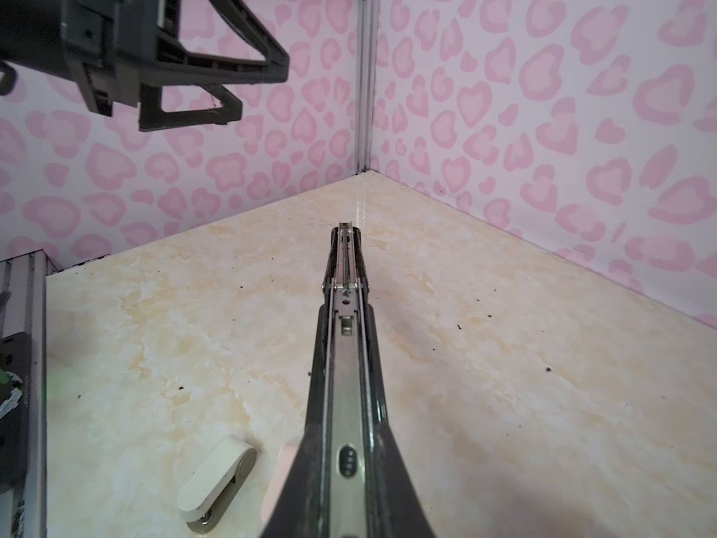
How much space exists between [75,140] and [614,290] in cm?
89.0

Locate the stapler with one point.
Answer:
[216,478]

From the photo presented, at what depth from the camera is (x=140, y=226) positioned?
1.955 feet

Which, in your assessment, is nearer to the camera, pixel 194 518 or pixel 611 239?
pixel 194 518

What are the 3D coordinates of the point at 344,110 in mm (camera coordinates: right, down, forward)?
(-38, -387, 783)

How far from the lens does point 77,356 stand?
0.353 metres

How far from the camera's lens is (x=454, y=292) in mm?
461

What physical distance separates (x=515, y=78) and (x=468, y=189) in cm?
20.2

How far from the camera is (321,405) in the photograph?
8.1 cm

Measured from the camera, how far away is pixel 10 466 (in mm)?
255

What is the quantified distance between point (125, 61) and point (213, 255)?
16.65 inches

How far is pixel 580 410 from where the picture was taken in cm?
32.9

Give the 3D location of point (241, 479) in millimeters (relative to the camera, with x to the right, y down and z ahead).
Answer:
(-103, 173, 259)

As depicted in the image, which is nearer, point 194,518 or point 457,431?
point 194,518

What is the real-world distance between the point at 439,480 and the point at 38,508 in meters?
0.345

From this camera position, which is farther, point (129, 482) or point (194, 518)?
point (129, 482)

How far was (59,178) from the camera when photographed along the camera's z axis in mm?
486

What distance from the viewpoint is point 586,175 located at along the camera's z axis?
50.3 cm
